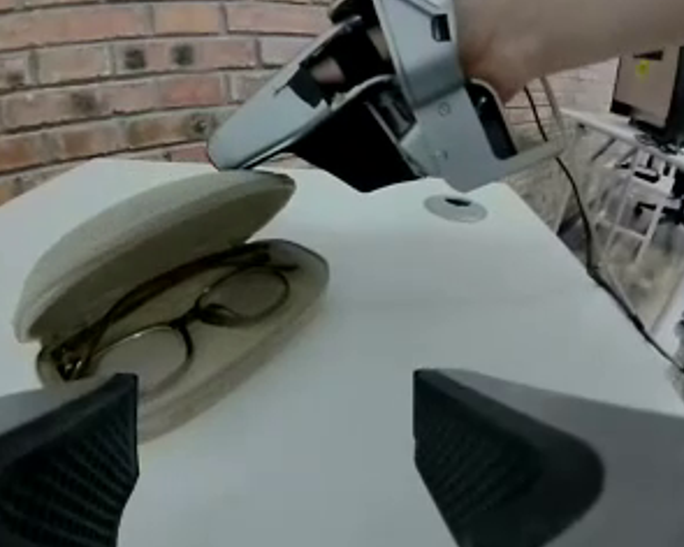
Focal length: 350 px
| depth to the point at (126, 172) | 39.7cm. |
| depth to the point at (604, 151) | 154.0cm. |
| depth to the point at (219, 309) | 19.7cm. |
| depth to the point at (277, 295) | 21.0cm. |
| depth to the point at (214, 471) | 13.4cm. |
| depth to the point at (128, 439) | 7.3cm. |
